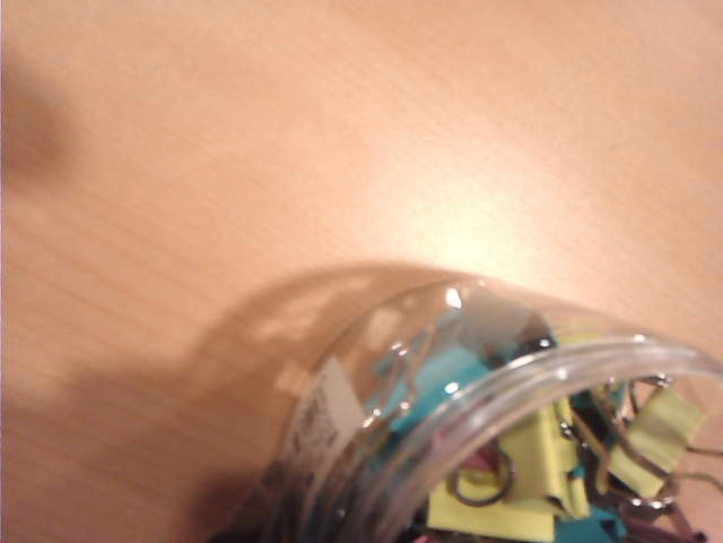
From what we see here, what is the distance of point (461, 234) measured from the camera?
13.5cm

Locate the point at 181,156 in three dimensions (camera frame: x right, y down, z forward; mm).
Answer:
(-43, -26, 117)

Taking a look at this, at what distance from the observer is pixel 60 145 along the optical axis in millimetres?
111

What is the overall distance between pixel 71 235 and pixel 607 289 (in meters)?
0.14

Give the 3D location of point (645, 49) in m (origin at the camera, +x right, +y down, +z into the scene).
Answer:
(0.074, -0.060, 0.138)

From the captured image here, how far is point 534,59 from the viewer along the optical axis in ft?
0.43

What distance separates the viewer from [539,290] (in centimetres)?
14.2

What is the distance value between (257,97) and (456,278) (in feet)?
0.22

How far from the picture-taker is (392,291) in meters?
0.13

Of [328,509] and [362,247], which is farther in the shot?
[362,247]

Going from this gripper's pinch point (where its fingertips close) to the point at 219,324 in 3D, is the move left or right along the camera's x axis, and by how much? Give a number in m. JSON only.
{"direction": "left", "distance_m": 0.027}

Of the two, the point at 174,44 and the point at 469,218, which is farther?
the point at 469,218

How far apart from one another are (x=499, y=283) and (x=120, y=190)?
9.6 centimetres

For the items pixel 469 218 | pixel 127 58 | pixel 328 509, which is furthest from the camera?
pixel 469 218

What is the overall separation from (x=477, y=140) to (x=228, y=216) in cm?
6.5

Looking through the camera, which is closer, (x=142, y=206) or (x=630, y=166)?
(x=142, y=206)

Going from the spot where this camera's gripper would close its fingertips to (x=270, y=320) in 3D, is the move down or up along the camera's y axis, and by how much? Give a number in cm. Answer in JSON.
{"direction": "up", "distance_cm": 2.6}

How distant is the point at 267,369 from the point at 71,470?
5.1 cm

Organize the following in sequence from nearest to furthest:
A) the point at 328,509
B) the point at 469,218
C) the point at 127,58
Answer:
the point at 328,509
the point at 127,58
the point at 469,218

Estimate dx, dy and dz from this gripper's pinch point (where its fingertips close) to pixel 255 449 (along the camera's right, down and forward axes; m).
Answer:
(-0.020, 0.007, 0.037)

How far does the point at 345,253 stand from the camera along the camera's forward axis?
0.13 m

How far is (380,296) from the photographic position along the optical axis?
5.21 inches

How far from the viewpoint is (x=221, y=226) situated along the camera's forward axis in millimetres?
121

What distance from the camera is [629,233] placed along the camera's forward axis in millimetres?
146

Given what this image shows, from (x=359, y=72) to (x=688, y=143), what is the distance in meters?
0.10

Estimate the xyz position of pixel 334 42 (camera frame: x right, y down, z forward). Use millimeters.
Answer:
(-8, -54, 120)

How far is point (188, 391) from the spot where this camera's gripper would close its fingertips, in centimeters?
4.7
